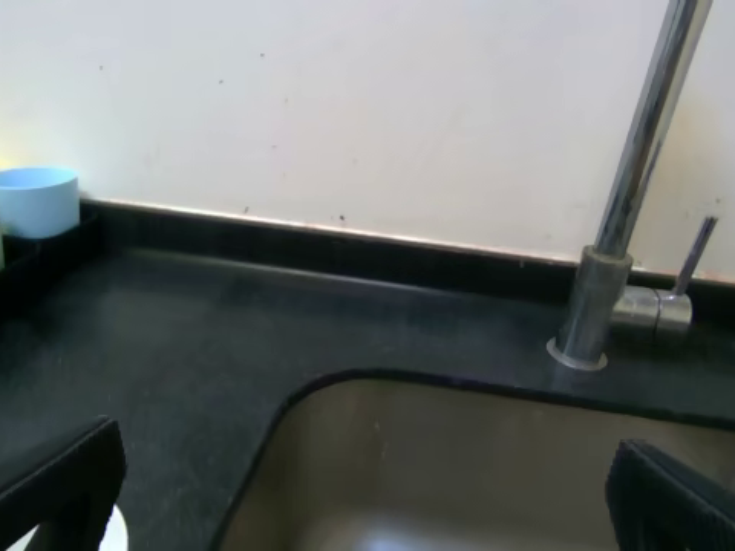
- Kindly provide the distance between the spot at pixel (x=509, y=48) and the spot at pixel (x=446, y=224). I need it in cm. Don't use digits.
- fifteen centimetres
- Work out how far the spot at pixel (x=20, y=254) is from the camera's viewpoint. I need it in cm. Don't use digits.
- forty-one centimetres
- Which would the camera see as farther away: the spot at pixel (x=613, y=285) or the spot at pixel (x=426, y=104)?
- the spot at pixel (x=426, y=104)
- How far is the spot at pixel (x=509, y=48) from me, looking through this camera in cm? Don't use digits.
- thirty-nine centimetres
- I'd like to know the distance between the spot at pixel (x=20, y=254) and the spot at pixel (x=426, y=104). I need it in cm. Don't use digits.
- thirty-six centimetres
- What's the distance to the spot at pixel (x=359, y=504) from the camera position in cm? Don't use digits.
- thirty-six centimetres
